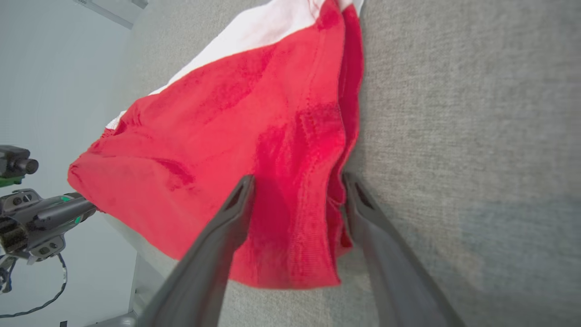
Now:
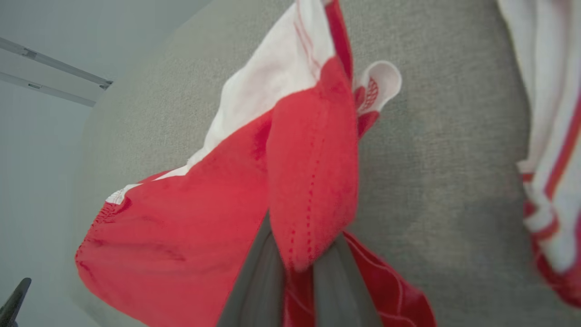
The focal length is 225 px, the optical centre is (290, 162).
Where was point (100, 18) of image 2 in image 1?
out of view
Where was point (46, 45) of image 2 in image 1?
out of view
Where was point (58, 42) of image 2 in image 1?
out of view
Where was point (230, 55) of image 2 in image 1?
out of view
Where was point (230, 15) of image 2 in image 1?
out of view
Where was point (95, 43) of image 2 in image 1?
out of view
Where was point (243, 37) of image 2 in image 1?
out of view
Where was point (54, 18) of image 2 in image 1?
out of view
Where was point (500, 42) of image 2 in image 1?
out of view
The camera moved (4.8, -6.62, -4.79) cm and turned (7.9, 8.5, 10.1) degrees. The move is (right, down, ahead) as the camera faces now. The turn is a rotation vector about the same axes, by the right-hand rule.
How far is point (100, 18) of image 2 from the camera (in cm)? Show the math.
Same point in image 1: out of view, so can't triangulate
Depth: about 60.9 cm
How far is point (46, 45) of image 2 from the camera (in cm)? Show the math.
Same point in image 1: out of view, so can't triangulate
Depth: about 71.7 cm
